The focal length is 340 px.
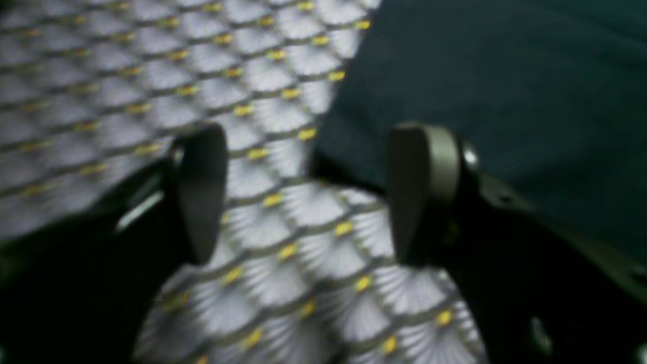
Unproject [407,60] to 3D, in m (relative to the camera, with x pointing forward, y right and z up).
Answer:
(0.206, 0.051, 0.074)

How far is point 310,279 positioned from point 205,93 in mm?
123

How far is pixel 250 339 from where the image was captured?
0.523ft

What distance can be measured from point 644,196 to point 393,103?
13.5 centimetres

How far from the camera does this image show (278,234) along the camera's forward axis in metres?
0.17

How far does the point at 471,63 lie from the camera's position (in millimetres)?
205

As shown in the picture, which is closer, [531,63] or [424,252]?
[424,252]

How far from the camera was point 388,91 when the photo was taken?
19.9cm

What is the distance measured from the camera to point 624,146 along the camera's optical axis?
0.19 metres

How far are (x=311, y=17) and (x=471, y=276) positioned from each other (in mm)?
191

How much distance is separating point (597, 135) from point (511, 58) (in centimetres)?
6.2

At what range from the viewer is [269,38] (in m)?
0.21

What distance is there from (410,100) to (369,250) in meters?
0.09

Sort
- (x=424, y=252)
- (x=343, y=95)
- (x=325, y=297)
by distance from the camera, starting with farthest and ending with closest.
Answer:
(x=343, y=95), (x=325, y=297), (x=424, y=252)

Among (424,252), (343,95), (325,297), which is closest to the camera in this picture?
(424,252)

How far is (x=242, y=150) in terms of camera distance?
0.623 feet

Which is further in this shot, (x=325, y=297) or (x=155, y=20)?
(x=155, y=20)

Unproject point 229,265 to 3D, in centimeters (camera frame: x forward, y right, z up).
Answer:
(17.0, -4.7, -4.1)

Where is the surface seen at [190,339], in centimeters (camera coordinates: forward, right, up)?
(16.0, -6.2, -7.3)

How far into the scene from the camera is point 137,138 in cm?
19.2

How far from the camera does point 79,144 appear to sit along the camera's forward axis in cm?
19.1

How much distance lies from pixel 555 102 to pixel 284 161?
0.16m

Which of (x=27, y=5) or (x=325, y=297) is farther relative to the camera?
(x=27, y=5)
